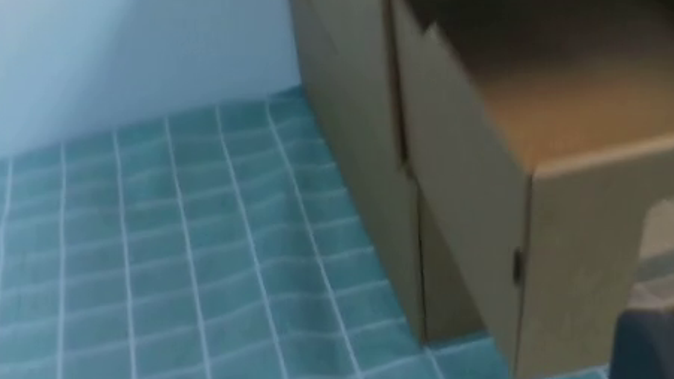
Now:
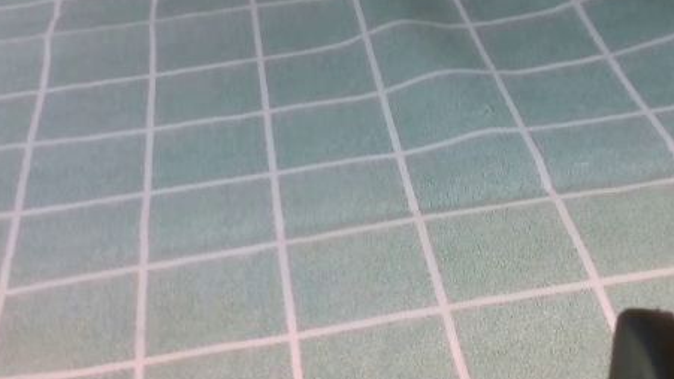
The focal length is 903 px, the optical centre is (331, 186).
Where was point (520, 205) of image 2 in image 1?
out of view
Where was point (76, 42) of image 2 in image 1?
out of view
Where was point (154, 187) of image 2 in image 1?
out of view
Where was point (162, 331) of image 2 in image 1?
out of view
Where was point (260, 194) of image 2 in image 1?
out of view
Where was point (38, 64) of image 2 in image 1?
out of view
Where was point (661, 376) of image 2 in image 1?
on the gripper
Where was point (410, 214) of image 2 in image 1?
out of view
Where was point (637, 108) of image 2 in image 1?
out of view
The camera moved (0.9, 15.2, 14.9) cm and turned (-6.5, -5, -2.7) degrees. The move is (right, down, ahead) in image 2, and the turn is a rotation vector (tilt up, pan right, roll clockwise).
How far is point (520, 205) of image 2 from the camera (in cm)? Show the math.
In image 1: out of view, so can't triangulate
Depth ≈ 30.8 cm
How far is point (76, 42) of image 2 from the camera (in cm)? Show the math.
In image 1: out of view, so can't triangulate
Depth ≈ 41.1 cm
